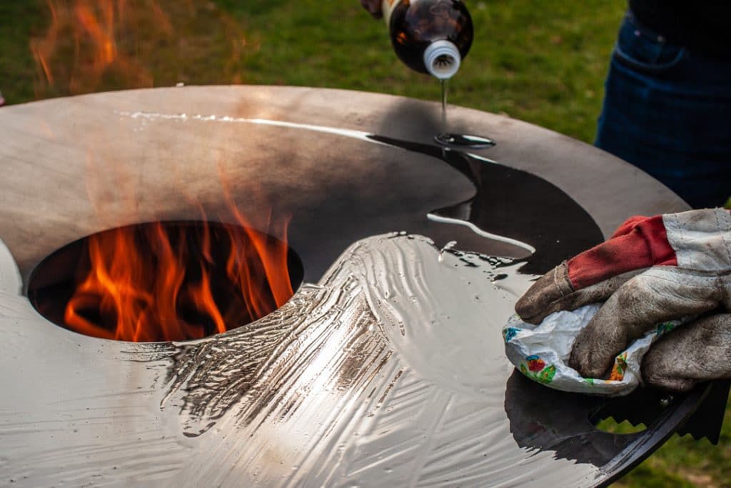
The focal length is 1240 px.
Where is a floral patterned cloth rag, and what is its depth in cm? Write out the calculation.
Pixel: (556, 351)
Endpoints: (505, 344), (641, 361)
Size in the image = √((641 − 505)² + (361 − 344)²) = 137 px
Real size ≈ 12.9 cm
Depth = focal length × real size / size in the image = 1240 × 12.9 / 137 = 116.8 cm
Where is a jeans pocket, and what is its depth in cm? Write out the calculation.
Pixel: (645, 48)
Endpoints: (618, 36), (679, 63)
Size in the image = √((679 − 618)² + (63 − 36)²) = 67 px
Real size ≈ 9.3 cm
Depth = focal length × real size / size in the image = 1240 × 9.3 / 67 = 172.1 cm
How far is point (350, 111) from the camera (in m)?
1.711
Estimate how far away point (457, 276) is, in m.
1.335
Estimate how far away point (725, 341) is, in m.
1.137
